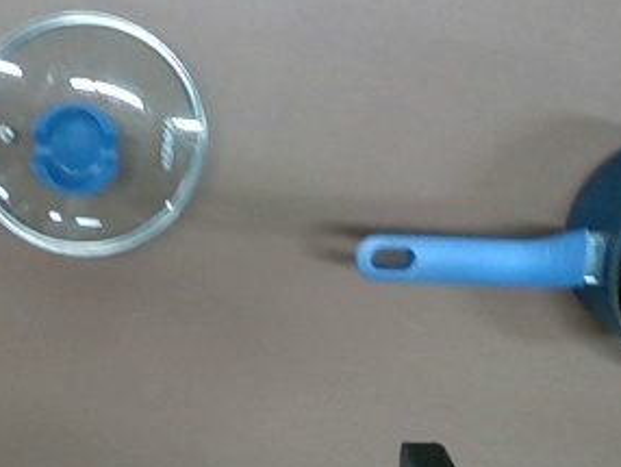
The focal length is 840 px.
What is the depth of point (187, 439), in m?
0.641
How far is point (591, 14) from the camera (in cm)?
59.6
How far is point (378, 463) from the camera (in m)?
0.650
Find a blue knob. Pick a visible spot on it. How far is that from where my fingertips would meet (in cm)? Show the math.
Where the fingertips would meet: pixel (156, 458), depth ~ 16.4 cm
Blue knob: pixel (74, 135), depth ~ 54.3 cm
Ahead = object depth - fingertip depth = 54.3 - 16.4 = 37.9 cm
Right of the fingertips ~ -7.6 cm
Down from the fingertips ~ -6.5 cm
Distance = sqrt(ahead**2 + right**2 + down**2) = sqrt(37.9**2 + (-7.6)**2 + (-6.5)**2) = 39.2 cm
